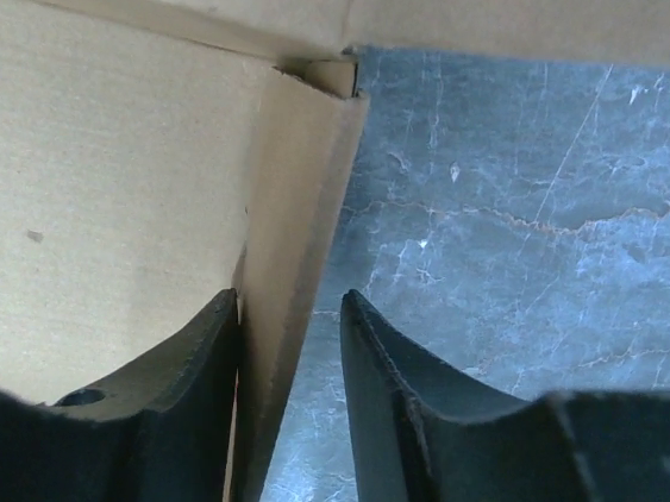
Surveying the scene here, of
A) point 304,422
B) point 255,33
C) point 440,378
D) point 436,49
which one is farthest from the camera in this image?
point 304,422

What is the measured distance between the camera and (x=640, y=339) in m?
0.201

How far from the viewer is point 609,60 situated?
0.152 metres

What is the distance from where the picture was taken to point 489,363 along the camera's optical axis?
0.193m

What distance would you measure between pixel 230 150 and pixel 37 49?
5.4cm

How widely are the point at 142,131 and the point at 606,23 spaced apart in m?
0.131

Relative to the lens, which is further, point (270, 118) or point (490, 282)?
point (490, 282)

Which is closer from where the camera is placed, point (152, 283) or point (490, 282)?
point (152, 283)

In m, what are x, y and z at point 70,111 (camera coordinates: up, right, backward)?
(0.037, -0.070, -0.130)

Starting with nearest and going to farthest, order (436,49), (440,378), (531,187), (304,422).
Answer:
(440,378) < (436,49) < (531,187) < (304,422)

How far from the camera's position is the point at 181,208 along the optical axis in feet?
0.480

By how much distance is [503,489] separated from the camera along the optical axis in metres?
0.046

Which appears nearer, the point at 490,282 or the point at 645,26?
the point at 645,26

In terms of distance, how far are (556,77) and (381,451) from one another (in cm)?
12.0

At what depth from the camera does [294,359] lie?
113 mm

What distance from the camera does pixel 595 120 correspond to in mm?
160

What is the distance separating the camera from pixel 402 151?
153 mm

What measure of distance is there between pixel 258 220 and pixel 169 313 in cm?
4.9

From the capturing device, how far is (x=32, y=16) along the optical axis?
11.9 cm

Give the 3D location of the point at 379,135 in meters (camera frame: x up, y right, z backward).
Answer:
(0.034, 0.012, -0.150)

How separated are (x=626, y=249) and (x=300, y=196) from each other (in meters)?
0.130

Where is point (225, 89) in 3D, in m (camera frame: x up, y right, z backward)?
(0.043, -0.029, -0.135)

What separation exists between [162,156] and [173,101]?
15mm
